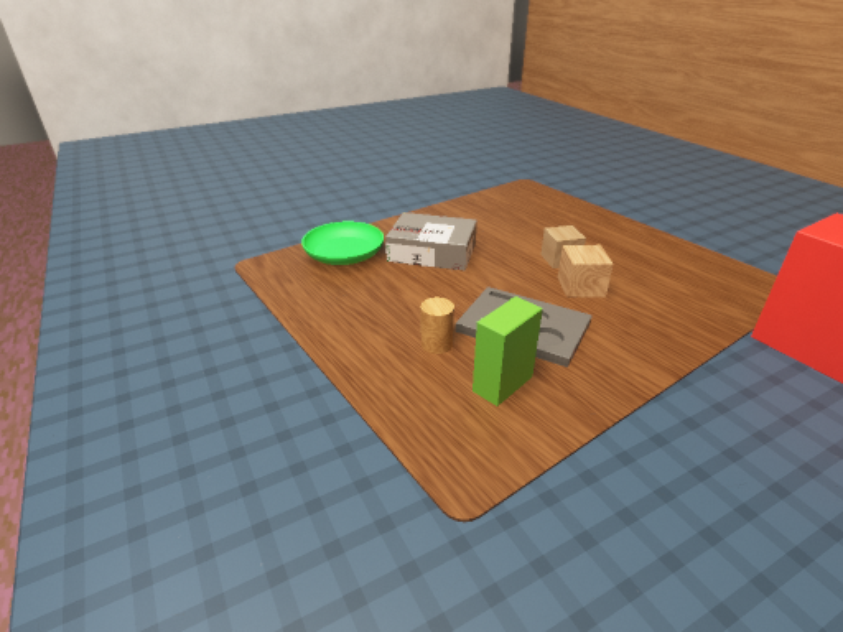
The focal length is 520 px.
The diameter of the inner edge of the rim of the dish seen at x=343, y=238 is 8 cm.
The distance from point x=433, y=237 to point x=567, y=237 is 12 cm.
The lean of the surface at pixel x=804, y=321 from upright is 0 deg.
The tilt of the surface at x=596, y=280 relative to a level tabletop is 90 deg.
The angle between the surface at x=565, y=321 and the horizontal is 0 deg.
